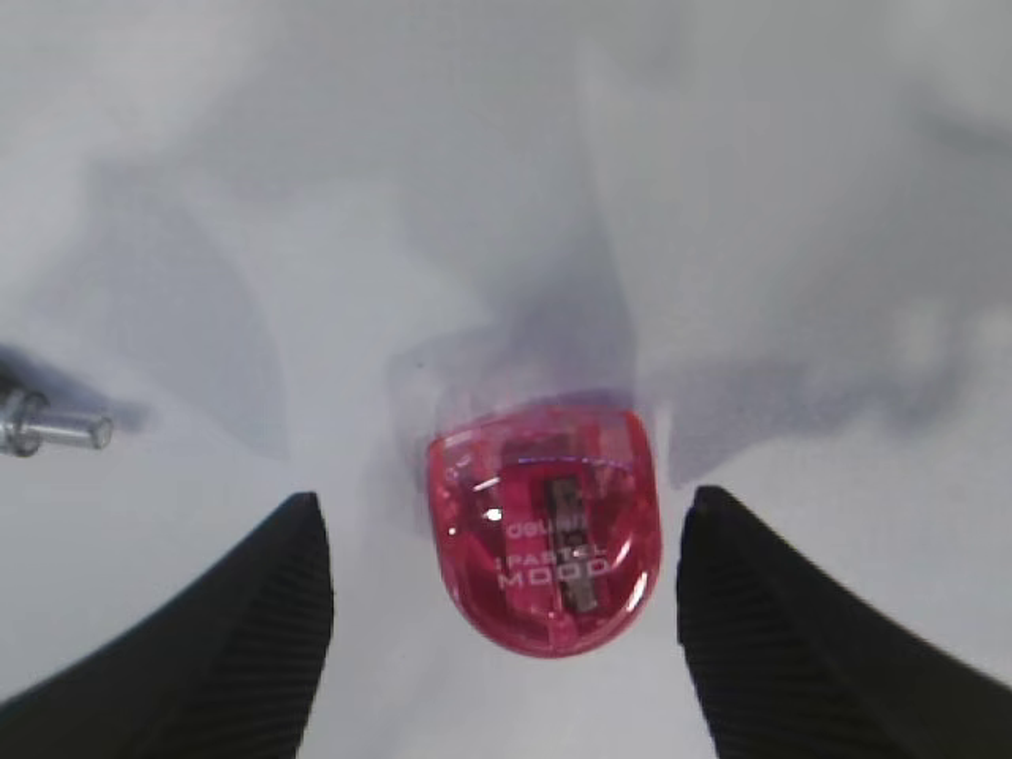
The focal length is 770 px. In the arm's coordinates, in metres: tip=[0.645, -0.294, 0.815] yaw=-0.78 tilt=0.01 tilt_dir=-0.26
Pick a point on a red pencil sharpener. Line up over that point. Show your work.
Red pencil sharpener: pixel (543, 530)
Going straight down, the gripper lands at: (501, 506)
Gap right in the image ≈ 0.006 m
Gap up in the image ≈ -0.004 m
Image right, in the arm's axes = (cos(yaw), sin(yaw)) = (cos(-0.78), sin(-0.78)) = (0.711, -0.703)
Image up, in the arm's axes = (-sin(yaw), cos(yaw)) = (0.703, 0.711)
Move = gap right × image right + gap up × image up = 0.006 × (0.711, -0.703) + (-0.004) × (0.703, 0.711) = (0.001, -0.007) m
Goal = tip + move = (0.645, -0.294) + (0.001, -0.007) = (0.646, -0.301) m
Length of the move = √(0.001² + (-0.007)²) = 0.007 m
Lined up before moving (within 0.02 m)? 0.007 < 0.02, so yes
